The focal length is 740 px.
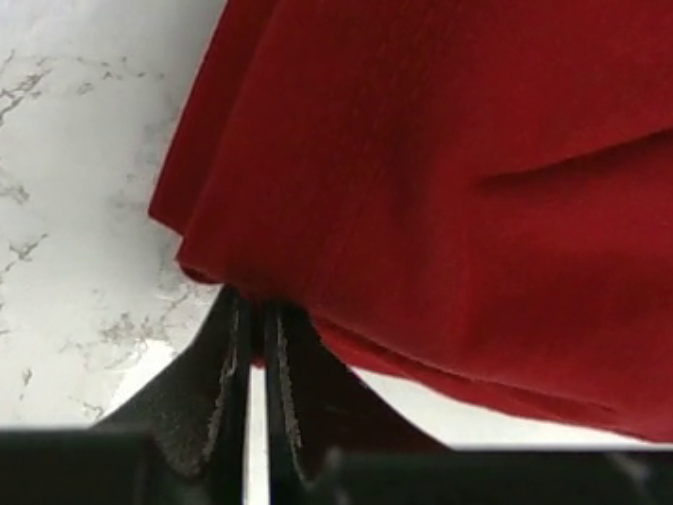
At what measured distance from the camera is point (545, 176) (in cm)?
14.0

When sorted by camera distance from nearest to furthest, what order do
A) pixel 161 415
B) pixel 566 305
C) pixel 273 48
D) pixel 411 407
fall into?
pixel 161 415 < pixel 273 48 < pixel 566 305 < pixel 411 407

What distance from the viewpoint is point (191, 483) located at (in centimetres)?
4.1

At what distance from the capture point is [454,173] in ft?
0.43

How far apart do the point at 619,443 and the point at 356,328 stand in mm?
93

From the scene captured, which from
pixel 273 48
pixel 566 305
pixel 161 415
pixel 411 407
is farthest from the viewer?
pixel 411 407

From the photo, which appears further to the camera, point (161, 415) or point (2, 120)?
point (2, 120)

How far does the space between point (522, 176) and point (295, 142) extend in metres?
0.04

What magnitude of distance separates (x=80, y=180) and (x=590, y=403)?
0.12m

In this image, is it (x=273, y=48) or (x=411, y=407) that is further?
(x=411, y=407)

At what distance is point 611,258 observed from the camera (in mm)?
150

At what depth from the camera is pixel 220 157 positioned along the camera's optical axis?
126mm

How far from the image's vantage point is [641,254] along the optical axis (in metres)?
0.15

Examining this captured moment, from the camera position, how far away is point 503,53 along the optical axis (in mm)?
123

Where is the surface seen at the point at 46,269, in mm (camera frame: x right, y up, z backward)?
(-60, -4, -147)

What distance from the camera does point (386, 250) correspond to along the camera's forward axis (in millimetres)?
137

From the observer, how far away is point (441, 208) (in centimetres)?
13.5

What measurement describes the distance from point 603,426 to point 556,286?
4.8cm

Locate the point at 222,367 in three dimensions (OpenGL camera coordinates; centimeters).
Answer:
(-1.5, -1.5, -9.9)

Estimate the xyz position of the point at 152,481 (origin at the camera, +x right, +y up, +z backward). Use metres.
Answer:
(-0.010, -0.012, -0.038)

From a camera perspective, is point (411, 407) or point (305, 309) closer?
point (305, 309)

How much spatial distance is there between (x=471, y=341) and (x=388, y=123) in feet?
0.16
